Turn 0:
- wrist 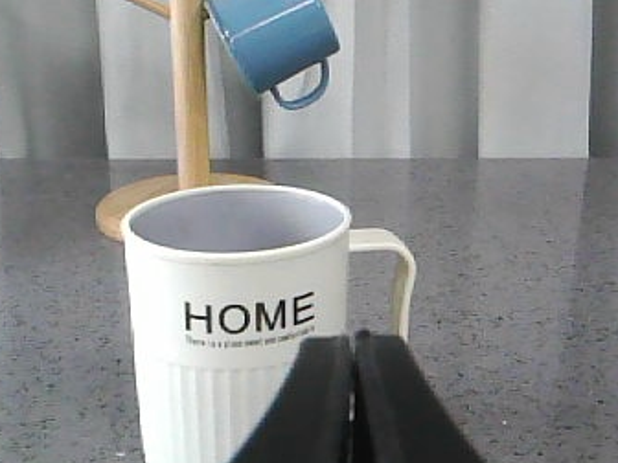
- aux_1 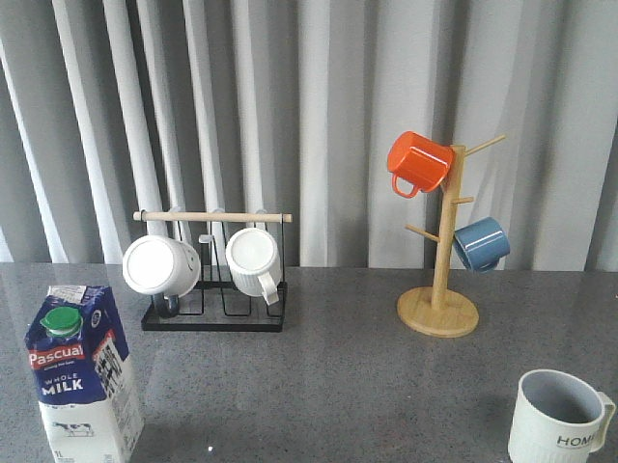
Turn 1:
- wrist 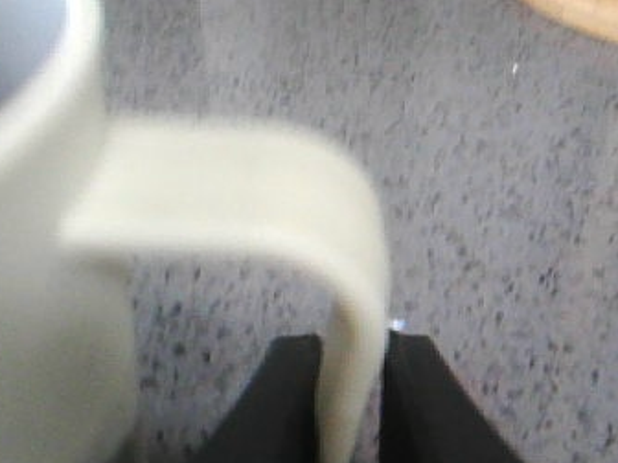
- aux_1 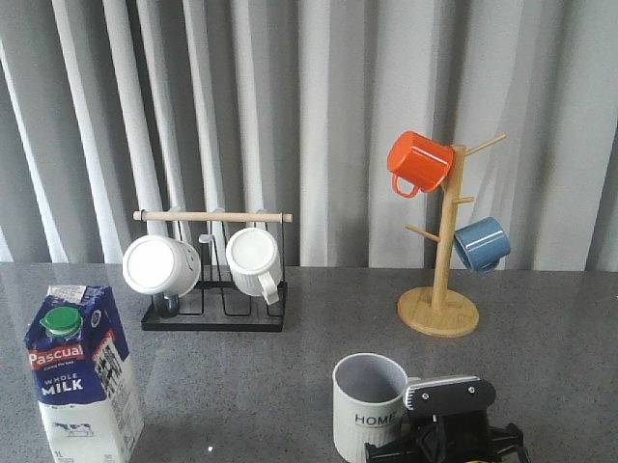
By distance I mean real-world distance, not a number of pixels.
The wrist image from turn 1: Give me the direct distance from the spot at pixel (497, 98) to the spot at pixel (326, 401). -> approximately 16.0 centimetres
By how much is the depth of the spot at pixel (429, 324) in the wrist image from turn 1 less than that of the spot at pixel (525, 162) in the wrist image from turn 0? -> 55.7 centimetres
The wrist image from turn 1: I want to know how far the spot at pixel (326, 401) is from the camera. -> approximately 10.1 centimetres
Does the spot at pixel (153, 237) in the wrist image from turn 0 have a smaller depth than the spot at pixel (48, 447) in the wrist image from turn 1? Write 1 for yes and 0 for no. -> 0
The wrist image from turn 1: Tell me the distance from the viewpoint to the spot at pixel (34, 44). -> approximately 10.3 centimetres
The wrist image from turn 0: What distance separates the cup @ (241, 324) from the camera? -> approximately 29.8 centimetres
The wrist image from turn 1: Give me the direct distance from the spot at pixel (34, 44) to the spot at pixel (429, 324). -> approximately 10.1 centimetres
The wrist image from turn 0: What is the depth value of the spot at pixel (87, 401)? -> approximately 39.7 centimetres
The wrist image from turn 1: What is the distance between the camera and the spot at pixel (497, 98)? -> approximately 24.3 centimetres
